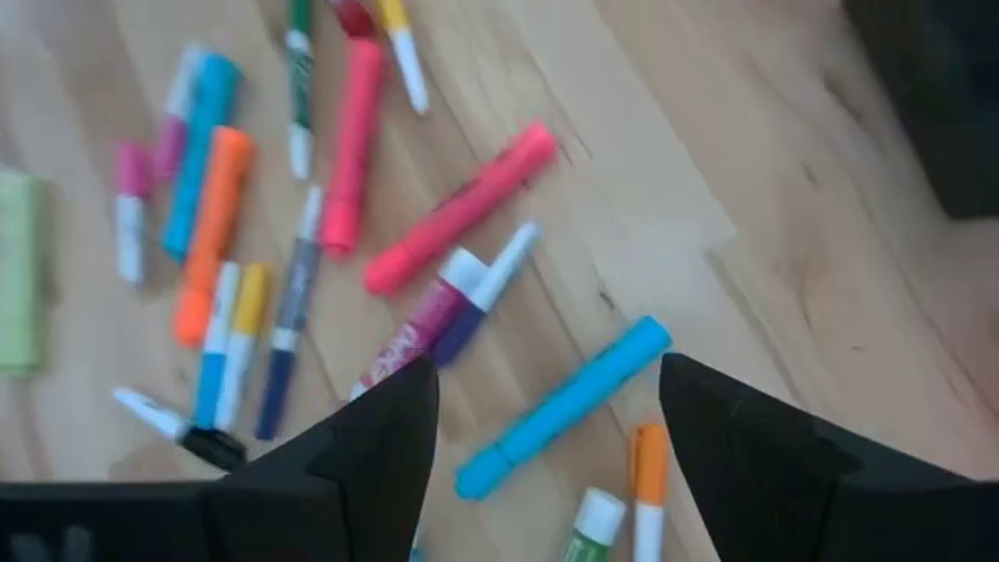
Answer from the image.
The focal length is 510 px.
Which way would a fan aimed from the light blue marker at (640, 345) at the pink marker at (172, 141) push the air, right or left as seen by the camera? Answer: Left
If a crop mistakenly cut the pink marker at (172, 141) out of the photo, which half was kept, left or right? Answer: Right
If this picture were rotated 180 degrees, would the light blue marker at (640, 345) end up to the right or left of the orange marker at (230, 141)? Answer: Left
